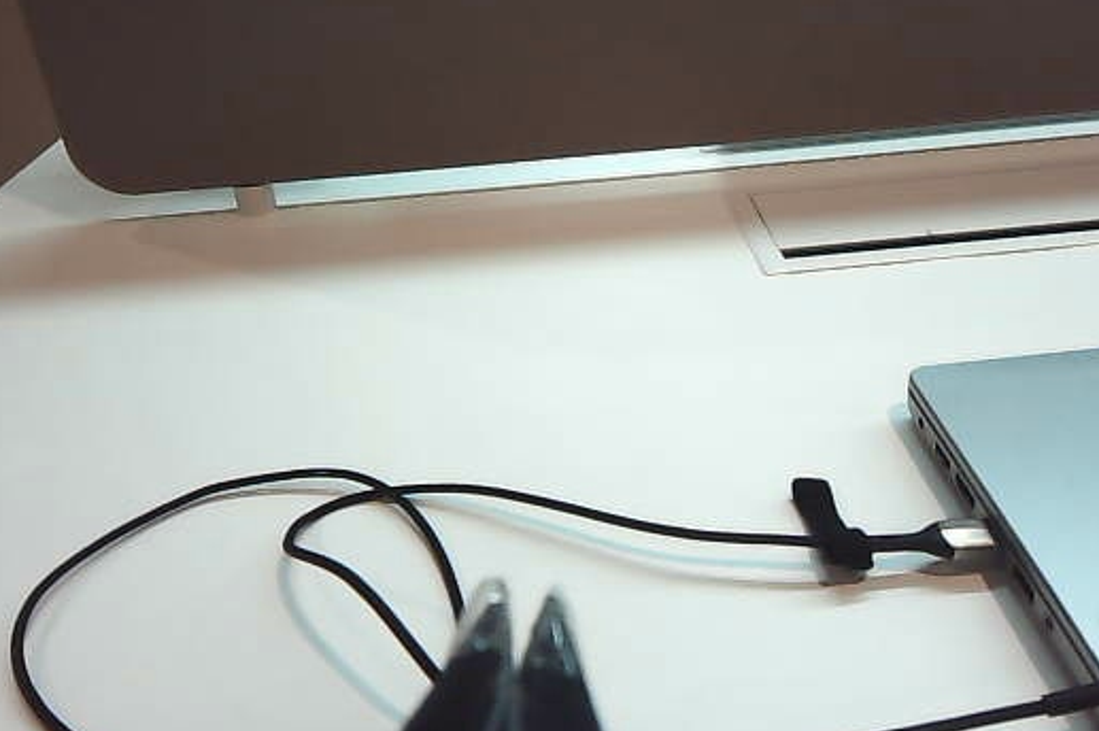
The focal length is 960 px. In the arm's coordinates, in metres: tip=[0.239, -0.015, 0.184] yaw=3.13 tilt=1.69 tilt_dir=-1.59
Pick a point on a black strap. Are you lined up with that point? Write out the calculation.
Black strap: at (917, 542)
Going straight down, the gripper lands: below the image
Error right in the image ≈ 0.095 m
Error up in the image ≈ 0.182 m
Image right, in the arm's axes = (cos(yaw), sin(yaw)) = (cos(3.13), sin(3.13)) = (-1.000, 0.012)
Image up, in the arm's axes = (-sin(yaw), cos(yaw)) = (-0.012, -1.000)
Move = error right * image right + error up * image up = 0.095 * (-1.000, 0.012) + 0.182 * (-0.012, -1.000) = (-0.097, -0.181) m
Target = tip + move = (0.239, -0.015) + (-0.097, -0.181) = (0.142, -0.196) m
Distance to move = sqrt((-0.097)^2 + (-0.181)^2) = 0.205 m
Lined up (within 0.02 m)? 0.205 >= 0.02, so no
